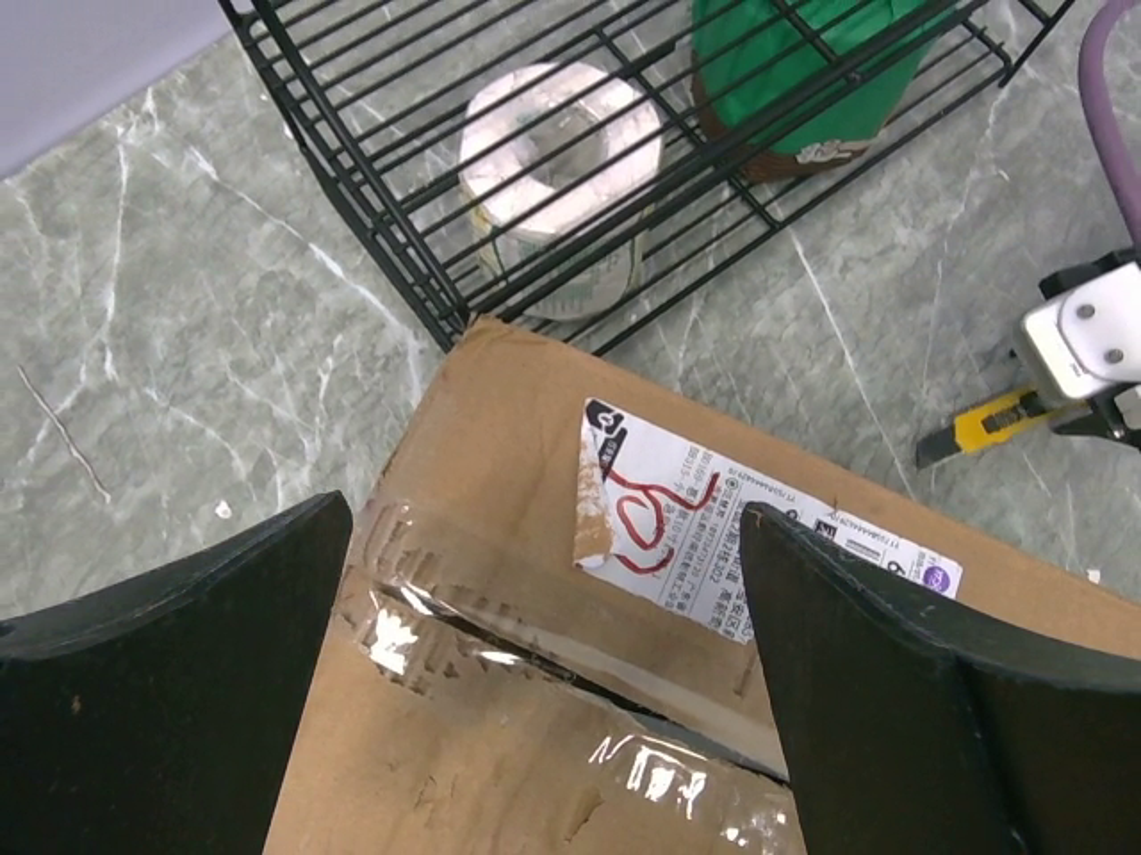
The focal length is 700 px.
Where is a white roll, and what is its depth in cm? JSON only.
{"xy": [501, 173], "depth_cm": 33.0}
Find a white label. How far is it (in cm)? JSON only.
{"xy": [680, 497], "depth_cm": 21.5}
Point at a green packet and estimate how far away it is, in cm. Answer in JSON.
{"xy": [853, 120], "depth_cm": 38.5}
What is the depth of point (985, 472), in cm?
41.2
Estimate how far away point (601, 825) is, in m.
0.19
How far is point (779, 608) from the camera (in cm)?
12.0
